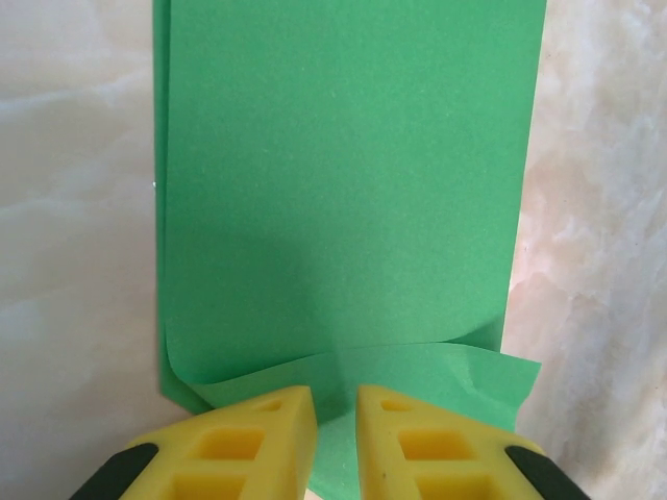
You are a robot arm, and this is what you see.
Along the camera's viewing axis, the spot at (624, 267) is 167 millimetres out.
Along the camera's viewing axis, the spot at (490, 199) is 113 millimetres out.
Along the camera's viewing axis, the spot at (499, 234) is 118 millimetres out.
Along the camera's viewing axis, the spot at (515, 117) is 113 millimetres out.
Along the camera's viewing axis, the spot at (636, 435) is 209 millimetres out.
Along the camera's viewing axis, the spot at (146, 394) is 73 millimetres out.
